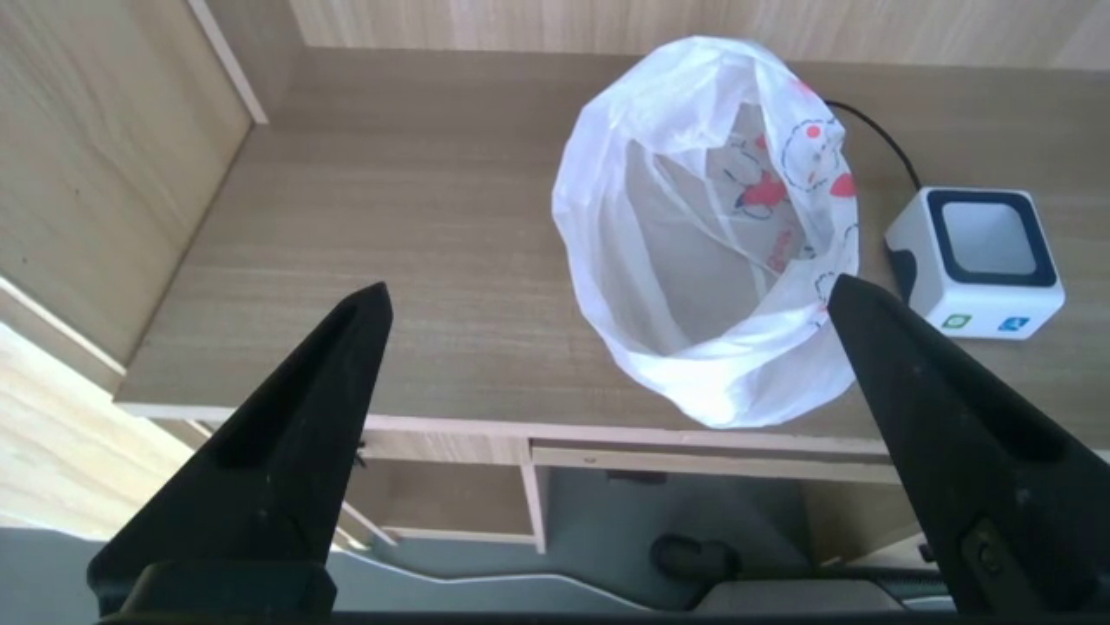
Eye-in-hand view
(1) Camera-frame coordinates of the scanner (x right, y down, z forward), in cm?
Solution: (33.0, -5.1, 44.6)
